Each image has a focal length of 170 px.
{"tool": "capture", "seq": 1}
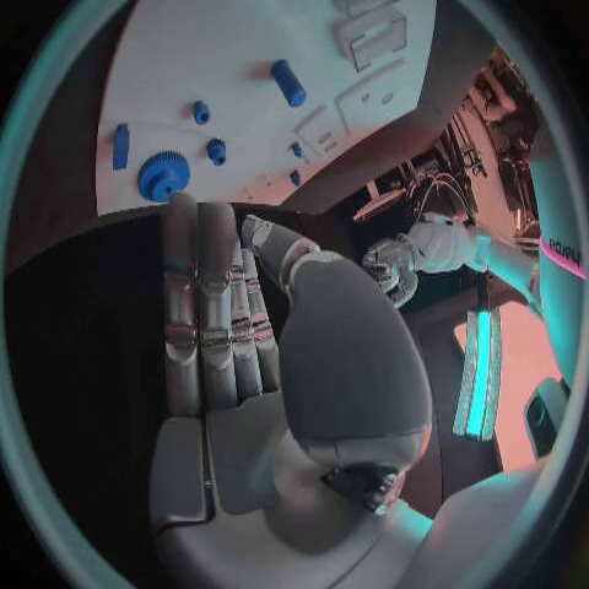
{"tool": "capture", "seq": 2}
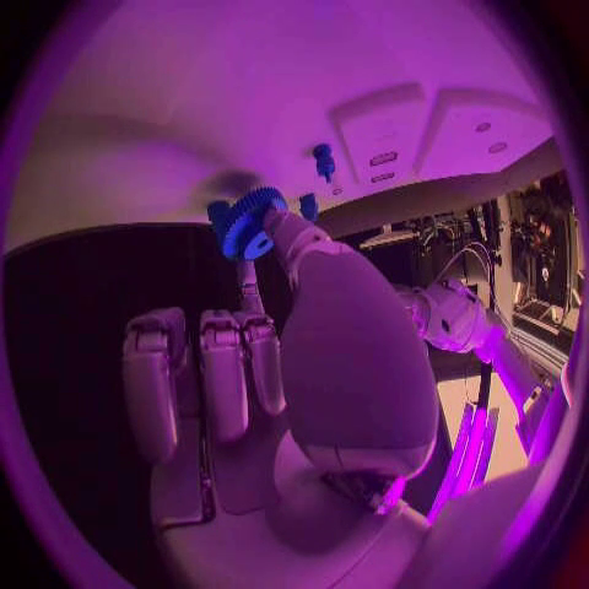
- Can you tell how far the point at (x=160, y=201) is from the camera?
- 3.9 inches
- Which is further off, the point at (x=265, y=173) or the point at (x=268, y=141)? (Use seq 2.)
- the point at (x=265, y=173)
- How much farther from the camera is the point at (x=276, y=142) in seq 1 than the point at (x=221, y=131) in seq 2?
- 5.3 inches
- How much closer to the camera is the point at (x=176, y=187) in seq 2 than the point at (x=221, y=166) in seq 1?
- 3.7 inches
